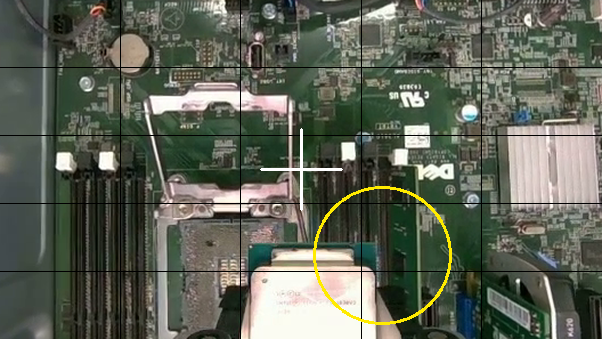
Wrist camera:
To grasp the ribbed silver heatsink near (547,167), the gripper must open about 4.7cm.
